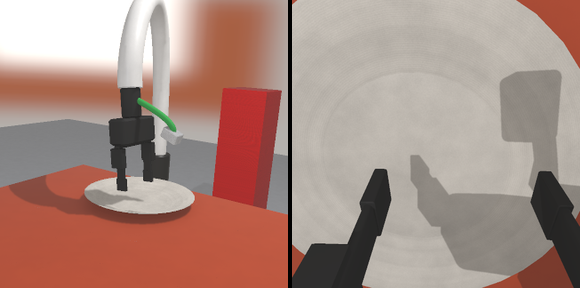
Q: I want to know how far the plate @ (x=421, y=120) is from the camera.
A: 0.175 m
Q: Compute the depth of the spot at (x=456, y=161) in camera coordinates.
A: 0.188 m
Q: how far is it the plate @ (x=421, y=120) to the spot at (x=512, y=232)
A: 0.130 m
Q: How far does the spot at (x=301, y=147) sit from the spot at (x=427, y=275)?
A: 0.167 m
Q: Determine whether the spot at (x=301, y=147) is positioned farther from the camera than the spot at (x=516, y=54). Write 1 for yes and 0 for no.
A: 1
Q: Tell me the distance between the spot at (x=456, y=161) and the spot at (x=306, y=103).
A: 0.123 m
